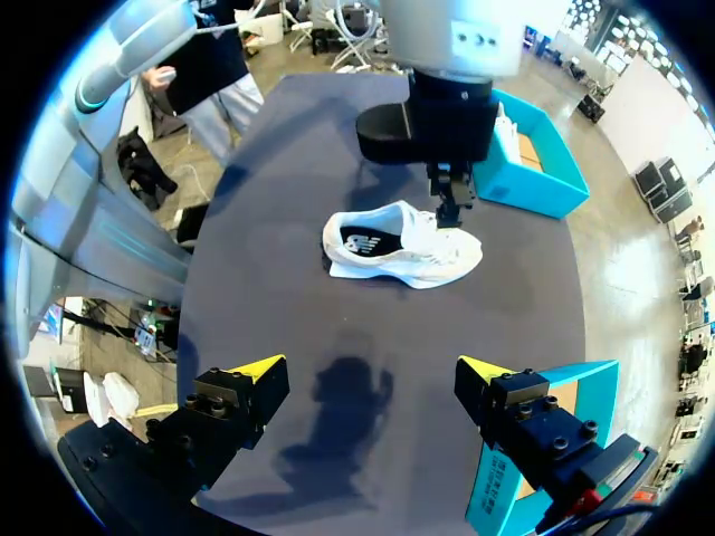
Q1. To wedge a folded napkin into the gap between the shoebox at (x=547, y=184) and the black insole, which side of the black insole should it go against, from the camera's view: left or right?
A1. right

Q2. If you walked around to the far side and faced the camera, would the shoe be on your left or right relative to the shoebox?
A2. right

